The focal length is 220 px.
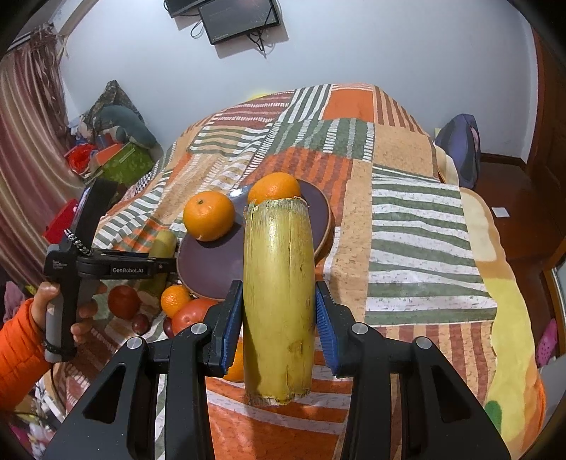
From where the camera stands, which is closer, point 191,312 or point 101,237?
point 191,312

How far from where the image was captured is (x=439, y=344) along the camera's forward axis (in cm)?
12.2

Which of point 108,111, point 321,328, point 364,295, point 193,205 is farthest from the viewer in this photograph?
point 108,111

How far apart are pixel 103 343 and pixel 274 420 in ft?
0.804

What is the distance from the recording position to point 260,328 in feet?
0.304

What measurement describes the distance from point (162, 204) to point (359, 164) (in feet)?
1.162

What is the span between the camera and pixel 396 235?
0.195 metres

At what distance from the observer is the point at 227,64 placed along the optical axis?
0.964 metres

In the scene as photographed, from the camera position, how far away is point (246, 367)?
0.304 feet

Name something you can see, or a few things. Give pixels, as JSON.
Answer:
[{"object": "bag", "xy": [460, 148]}]

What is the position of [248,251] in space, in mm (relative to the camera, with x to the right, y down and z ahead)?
(-14, 9, 109)

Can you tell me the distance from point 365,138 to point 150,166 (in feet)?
5.416

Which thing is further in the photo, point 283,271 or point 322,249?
point 322,249

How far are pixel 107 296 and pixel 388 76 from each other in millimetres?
1451

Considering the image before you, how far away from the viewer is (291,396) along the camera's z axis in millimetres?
82

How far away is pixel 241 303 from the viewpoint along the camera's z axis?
104mm

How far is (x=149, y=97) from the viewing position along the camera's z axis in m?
1.121

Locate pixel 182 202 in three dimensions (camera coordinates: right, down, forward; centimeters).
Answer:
(-17.7, -6.0, 38.2)
